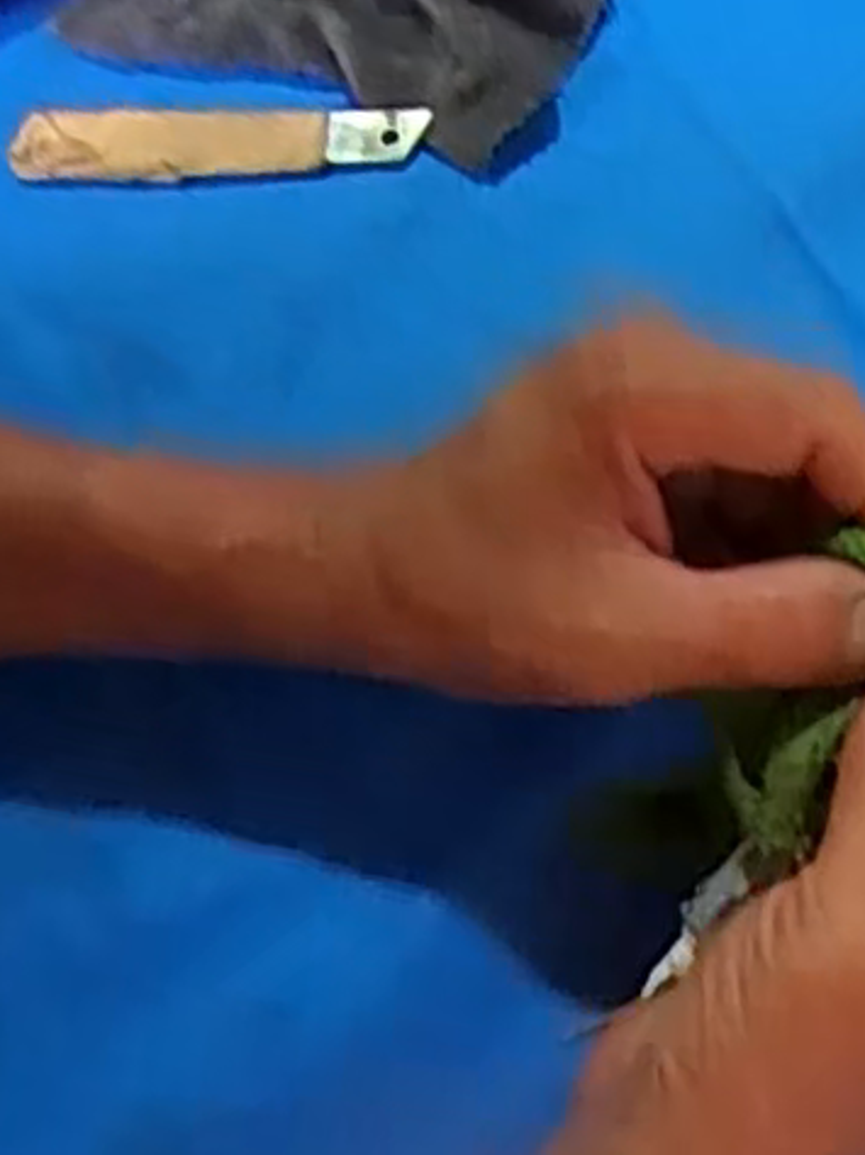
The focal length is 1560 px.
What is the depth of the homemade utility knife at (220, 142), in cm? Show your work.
Edge pixels: (6, 147), (420, 144)
Actual size across the line of sight ~ 12.4 cm
Apparent size = sqrt((420 - 6)**2 + (147 - 144)**2) = 414 px
Depth = focal length * actual size / apparent size = 1560 * 12.4 / 414 = 46.7 cm
